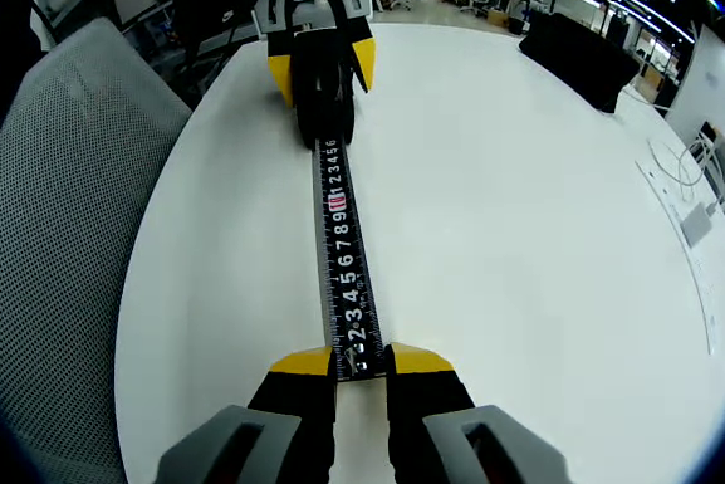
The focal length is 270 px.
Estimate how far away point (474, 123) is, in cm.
22.7
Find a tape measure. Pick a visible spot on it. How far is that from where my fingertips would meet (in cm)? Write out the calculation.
Where the fingertips would meet: pixel (362, 344), depth ~ 12.5 cm
Tape measure: pixel (349, 308), depth ~ 12.7 cm
Ahead = object depth - fingertip depth = 12.7 - 12.5 = 0.2 cm
Right of the fingertips ~ -0.6 cm
Down from the fingertips ~ -1.9 cm
Total distance = sqrt(ahead**2 + right**2 + down**2) = sqrt(0.2**2 + (-0.6)**2 + (-1.9)**2) = 2.0 cm
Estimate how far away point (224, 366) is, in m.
0.120
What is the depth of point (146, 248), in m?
0.165
